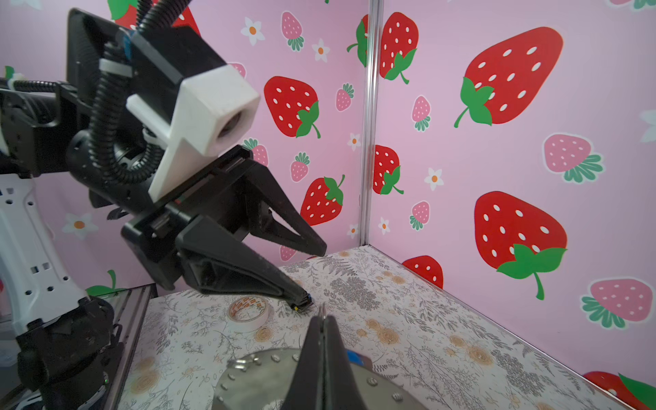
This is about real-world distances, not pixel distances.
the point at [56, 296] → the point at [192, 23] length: 603 mm
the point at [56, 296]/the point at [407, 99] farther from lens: the point at [407, 99]
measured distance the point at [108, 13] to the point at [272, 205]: 679 mm
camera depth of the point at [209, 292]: 166 mm
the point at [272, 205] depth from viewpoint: 171 mm
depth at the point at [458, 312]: 556 mm
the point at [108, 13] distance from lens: 508 mm
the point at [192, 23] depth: 577 mm
